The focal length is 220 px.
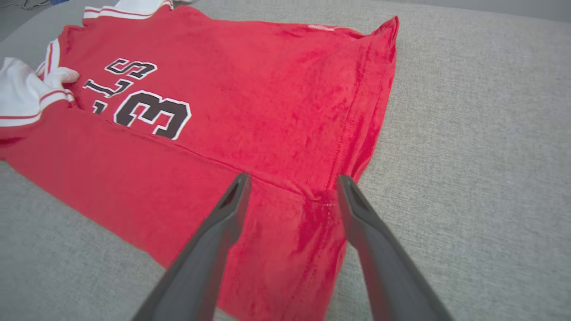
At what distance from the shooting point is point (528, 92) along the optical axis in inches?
6.51

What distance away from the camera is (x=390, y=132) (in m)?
0.16

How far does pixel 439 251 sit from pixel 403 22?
0.736 feet

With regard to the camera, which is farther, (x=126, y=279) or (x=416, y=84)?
(x=416, y=84)

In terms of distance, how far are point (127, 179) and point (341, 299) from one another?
0.18m

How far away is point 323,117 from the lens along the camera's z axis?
172 mm

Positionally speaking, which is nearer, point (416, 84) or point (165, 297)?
point (165, 297)

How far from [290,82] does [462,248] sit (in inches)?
6.69

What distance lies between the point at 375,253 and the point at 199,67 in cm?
22.5

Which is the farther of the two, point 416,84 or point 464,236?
point 416,84

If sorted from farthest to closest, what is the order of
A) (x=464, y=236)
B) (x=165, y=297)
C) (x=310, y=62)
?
(x=310, y=62), (x=464, y=236), (x=165, y=297)

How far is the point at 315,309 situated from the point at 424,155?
0.401 ft

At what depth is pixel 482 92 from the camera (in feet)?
0.56

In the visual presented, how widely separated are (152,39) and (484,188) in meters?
0.35

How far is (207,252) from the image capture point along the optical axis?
0.217 feet

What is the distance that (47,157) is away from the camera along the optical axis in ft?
0.65

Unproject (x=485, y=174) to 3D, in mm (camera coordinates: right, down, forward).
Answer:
(133, 10, 142)

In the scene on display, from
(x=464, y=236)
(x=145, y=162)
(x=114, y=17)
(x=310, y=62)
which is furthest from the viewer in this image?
(x=114, y=17)

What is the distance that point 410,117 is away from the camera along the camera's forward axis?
0.17m

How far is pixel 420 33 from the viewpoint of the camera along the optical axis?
214mm

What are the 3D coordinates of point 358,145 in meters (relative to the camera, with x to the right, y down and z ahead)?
(0.053, -0.010, 0.156)

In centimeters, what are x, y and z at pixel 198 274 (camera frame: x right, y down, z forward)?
(-2.4, 3.2, 6.0)

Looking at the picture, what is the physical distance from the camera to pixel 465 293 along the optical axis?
0.384 ft
